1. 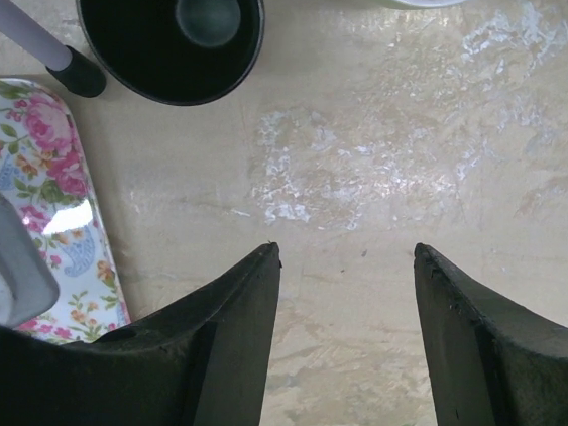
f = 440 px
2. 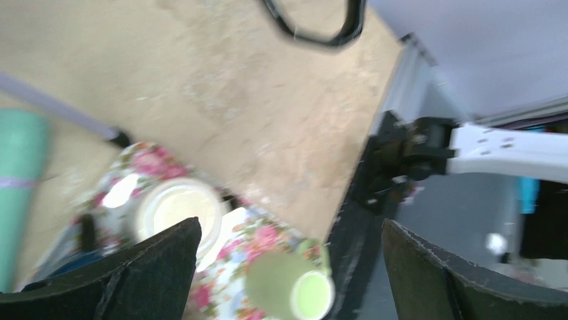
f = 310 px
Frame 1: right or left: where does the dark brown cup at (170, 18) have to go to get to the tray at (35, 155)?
left
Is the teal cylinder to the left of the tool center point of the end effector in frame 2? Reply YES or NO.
YES
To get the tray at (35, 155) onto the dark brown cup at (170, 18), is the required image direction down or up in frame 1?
up
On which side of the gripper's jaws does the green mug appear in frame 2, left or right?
left
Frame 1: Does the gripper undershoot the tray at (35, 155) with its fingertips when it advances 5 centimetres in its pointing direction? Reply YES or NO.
YES
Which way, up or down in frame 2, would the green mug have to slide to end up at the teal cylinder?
up
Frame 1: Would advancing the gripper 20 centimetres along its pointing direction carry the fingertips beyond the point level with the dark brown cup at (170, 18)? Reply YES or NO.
YES
